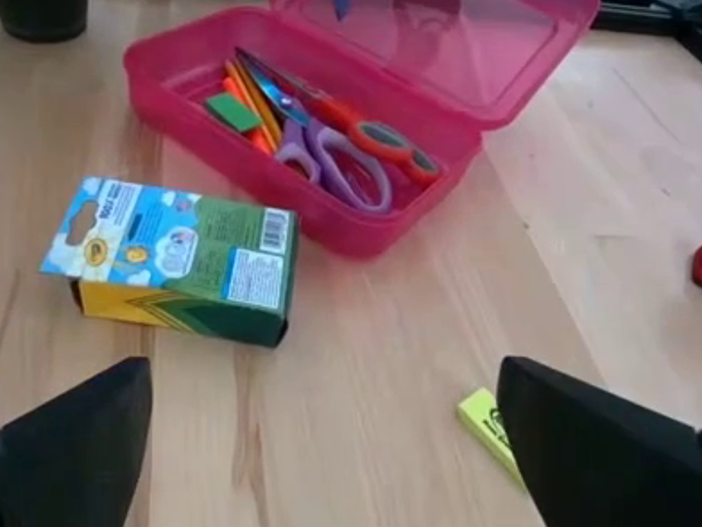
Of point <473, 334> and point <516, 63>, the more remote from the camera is point <516, 63>.
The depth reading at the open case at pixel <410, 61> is 43 cm.
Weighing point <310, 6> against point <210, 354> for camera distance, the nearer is point <210, 354>.
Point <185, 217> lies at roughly 29 cm from the camera.
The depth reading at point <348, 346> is 30 cm.
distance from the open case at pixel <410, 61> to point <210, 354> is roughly 27 cm
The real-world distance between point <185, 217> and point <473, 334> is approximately 17 cm.
